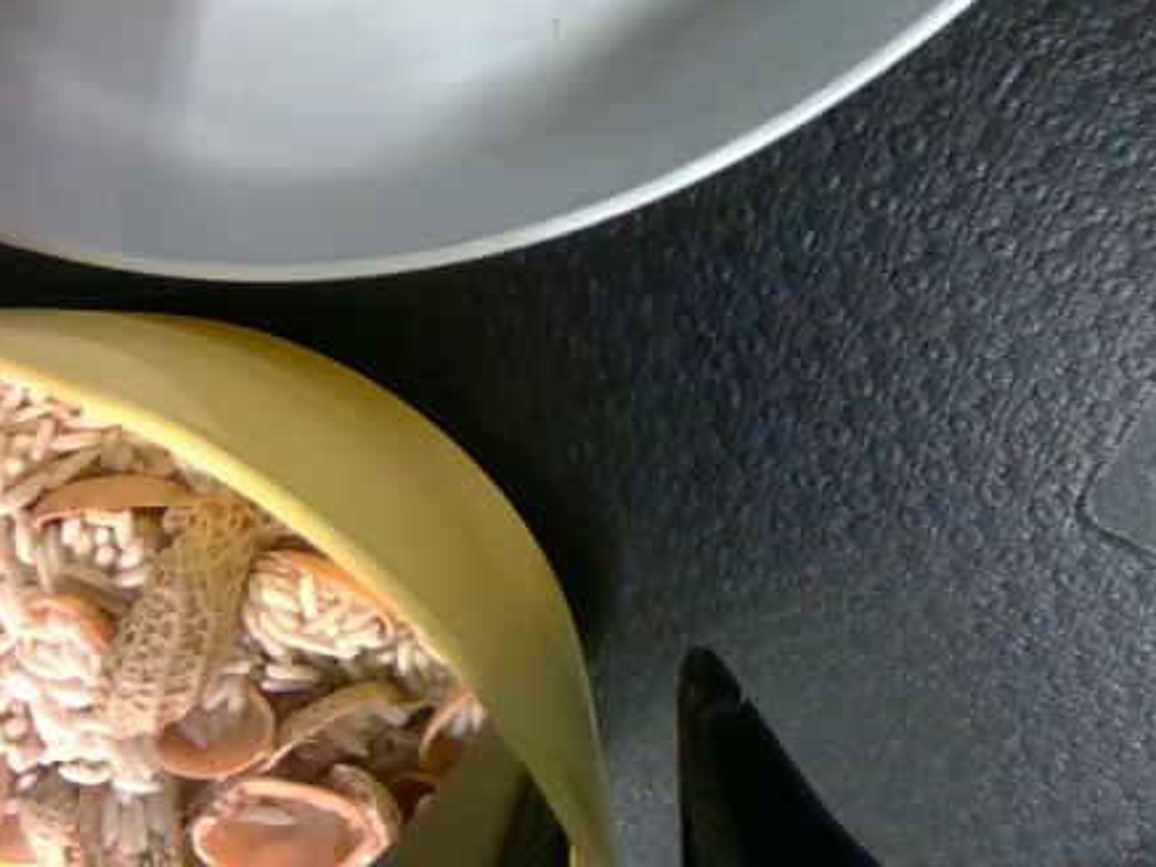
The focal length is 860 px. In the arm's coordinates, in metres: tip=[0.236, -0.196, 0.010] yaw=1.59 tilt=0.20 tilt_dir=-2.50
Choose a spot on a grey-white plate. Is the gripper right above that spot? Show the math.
Grey-white plate: pixel (396, 46)
Where the gripper would land: (642, 609)
Gap right in the picture: about -0.028 m
Gap up in the picture: about 0.069 m
Picture right, in the arm's axes = (cos(yaw), sin(yaw)) = (cos(1.59), sin(1.59)) = (-0.019, 1.000)
Picture up, in the arm's axes = (-sin(yaw), cos(yaw)) = (-1.000, -0.019)
Move = gap right * picture right + gap up * picture up = -0.028 * (-0.019, 1.000) + 0.069 * (-1.000, -0.019) = (-0.068, -0.029) m
New position = tip + move = (0.236, -0.196) + (-0.068, -0.029) = (0.168, -0.225) m
Distance to move = sqrt((-0.068)^2 + (-0.029)^2) = 0.074 m
Lined up (within 0.02 m)? 0.074 >= 0.02, so no
